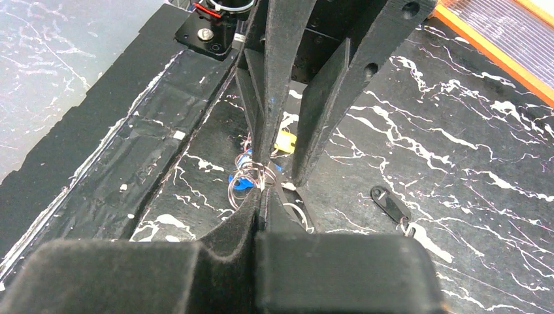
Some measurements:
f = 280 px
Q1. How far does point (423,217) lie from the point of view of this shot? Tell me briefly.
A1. Maybe 30.0 cm.

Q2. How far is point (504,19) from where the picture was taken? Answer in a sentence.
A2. It's 46.3 cm away.

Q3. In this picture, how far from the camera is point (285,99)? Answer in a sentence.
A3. It's 15.2 cm away.

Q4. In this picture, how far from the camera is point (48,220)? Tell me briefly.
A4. 24.5 cm from the camera.

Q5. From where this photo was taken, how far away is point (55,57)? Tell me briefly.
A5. Close to 31.7 cm.

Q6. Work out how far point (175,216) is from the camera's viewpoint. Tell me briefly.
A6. Depth: 26.2 cm.

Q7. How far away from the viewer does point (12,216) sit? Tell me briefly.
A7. 24.1 cm or so.

